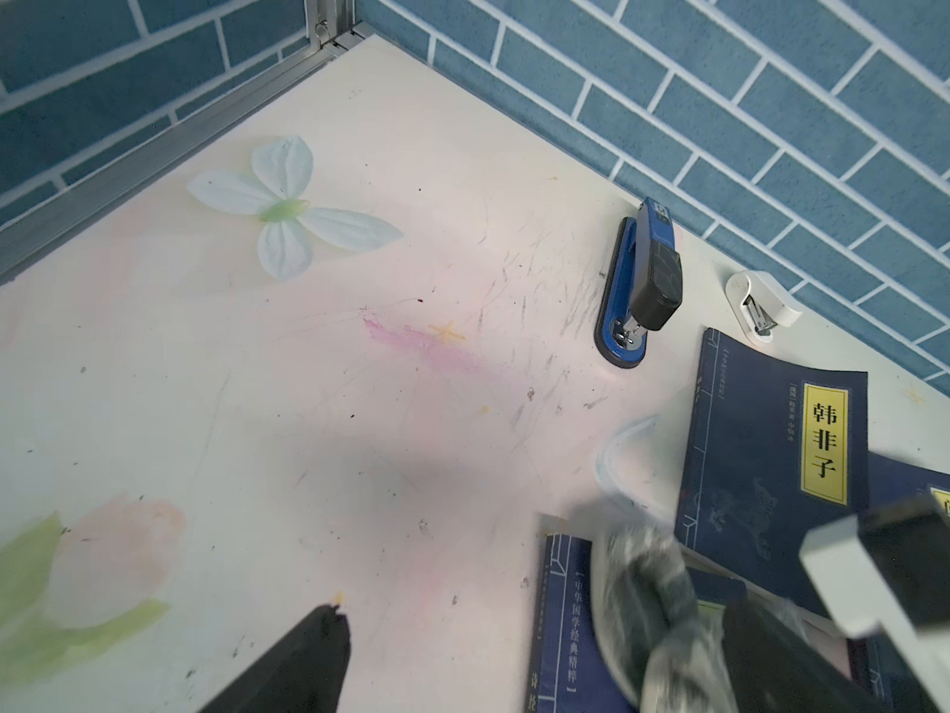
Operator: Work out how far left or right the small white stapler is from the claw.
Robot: About 202 mm to the right.
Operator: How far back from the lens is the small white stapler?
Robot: Approximately 352 mm.
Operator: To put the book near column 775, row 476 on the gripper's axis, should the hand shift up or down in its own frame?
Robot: To aim directly at the book near column 775, row 476, the end effector must shift, in its own frame, down.
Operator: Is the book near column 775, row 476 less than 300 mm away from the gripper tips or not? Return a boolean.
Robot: true
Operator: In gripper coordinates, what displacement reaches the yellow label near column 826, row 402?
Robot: Shift 229 mm to the right, 67 mm down and 209 mm forward.
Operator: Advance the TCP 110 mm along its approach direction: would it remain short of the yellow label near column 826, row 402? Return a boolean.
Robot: true
